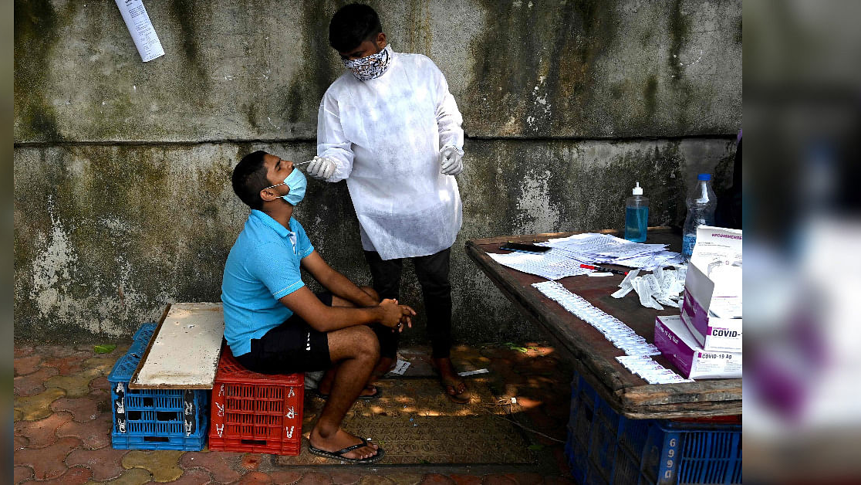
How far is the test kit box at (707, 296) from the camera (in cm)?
158.6
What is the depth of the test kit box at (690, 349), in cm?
161.6
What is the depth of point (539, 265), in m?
2.639
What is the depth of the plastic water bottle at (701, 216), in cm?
275.5
